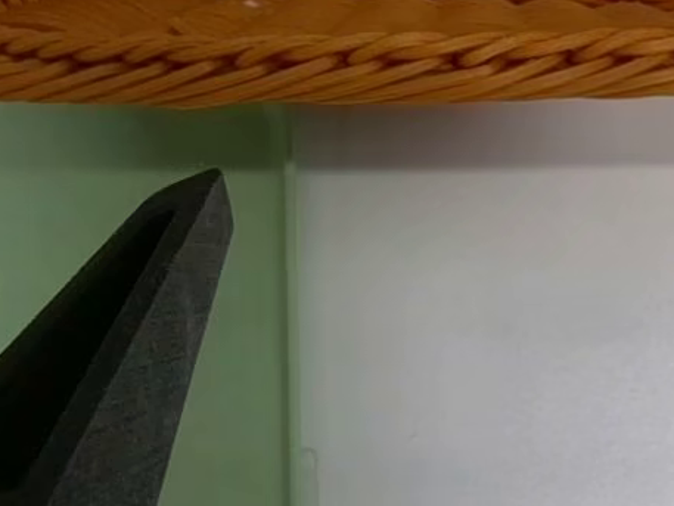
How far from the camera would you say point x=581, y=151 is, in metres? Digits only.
0.292
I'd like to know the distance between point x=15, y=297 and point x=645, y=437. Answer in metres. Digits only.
0.196
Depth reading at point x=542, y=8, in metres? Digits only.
0.262
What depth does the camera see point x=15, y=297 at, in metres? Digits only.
0.309
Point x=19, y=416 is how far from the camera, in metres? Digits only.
0.088
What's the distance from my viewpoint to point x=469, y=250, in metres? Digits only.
0.295
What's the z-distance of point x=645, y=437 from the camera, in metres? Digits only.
0.286
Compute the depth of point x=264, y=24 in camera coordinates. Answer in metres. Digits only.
0.231
